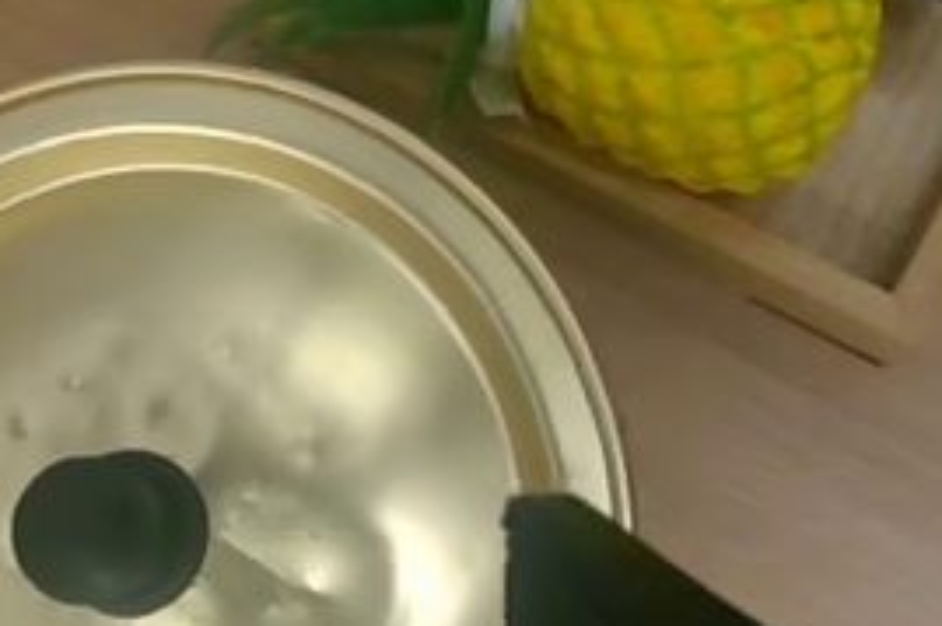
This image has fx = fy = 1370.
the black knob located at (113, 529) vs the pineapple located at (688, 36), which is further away The pineapple.
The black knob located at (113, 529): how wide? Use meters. Around 0.033m.
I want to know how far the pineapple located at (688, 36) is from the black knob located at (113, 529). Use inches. Around 5.2in.
